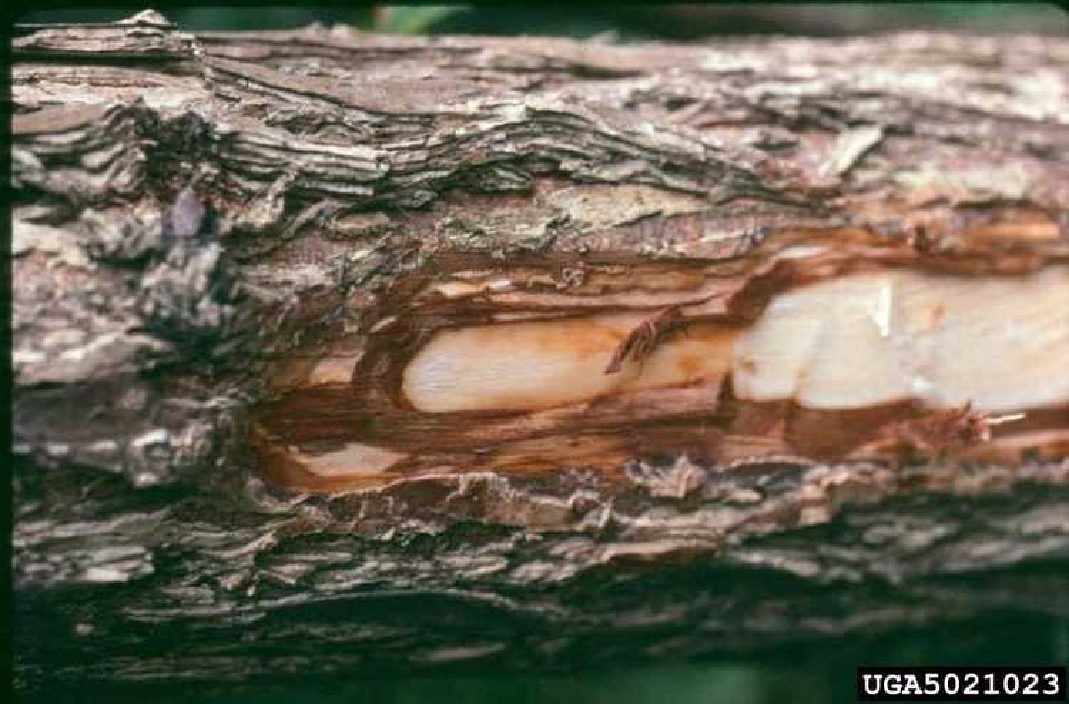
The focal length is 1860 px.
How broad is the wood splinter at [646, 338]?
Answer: 0.3 cm
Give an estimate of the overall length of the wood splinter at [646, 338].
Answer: 1.1 cm
